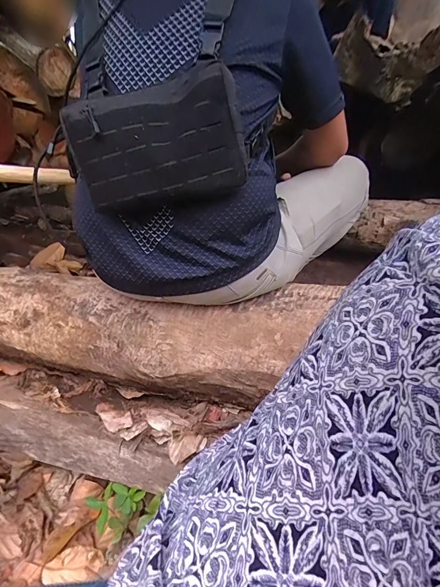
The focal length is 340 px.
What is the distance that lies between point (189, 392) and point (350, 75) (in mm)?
1054

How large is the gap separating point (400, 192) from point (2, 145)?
55.61 inches

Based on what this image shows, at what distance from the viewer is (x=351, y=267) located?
47.47 inches

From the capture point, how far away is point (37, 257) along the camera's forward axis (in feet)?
3.86

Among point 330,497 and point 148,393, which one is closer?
point 330,497

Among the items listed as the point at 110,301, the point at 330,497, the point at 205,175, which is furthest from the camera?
the point at 110,301

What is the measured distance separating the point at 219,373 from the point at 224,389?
3.8cm

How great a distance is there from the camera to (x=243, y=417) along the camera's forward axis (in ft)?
2.08

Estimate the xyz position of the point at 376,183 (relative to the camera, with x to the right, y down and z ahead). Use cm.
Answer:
(68.0, -47.7, 146.1)

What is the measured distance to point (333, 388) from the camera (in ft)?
0.41

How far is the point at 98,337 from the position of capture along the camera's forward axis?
68.6cm

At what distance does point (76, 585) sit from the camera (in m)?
0.61

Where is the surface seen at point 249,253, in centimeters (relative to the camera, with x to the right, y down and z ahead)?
(4.9, -6.7, 55.8)

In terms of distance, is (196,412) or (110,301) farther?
(110,301)

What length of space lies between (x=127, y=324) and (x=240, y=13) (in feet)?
1.78

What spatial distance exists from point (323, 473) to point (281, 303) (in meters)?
0.54

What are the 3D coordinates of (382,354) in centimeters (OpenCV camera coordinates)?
(5.7, 2.1, 11.8)

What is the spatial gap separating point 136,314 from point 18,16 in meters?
1.13

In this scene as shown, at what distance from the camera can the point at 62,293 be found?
740 mm

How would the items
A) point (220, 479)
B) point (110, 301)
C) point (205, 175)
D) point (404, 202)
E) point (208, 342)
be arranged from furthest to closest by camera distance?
point (404, 202)
point (110, 301)
point (208, 342)
point (205, 175)
point (220, 479)

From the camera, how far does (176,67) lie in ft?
1.60

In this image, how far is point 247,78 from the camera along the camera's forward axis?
495 millimetres
